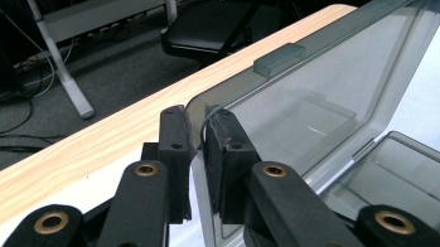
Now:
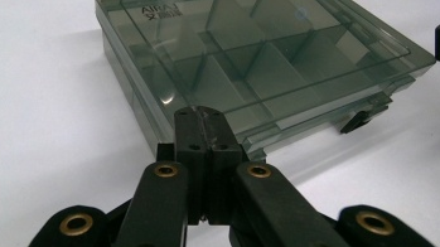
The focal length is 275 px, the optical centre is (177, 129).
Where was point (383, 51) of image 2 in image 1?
out of view
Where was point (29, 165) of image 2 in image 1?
out of view
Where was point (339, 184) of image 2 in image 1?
out of view
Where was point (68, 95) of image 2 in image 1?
out of view
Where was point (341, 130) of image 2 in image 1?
out of view
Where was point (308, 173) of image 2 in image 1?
out of view
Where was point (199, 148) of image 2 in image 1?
on the gripper
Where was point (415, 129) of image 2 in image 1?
out of view
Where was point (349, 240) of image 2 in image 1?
on the gripper
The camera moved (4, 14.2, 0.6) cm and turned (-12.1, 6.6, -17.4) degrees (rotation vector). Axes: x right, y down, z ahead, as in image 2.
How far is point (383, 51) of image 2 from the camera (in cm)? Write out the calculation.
Match in image 1: out of view, so can't triangulate
Depth by eye: about 21.2 cm
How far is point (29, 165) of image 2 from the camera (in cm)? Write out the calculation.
Match in image 1: out of view, so can't triangulate
Depth by eye: about 15.7 cm
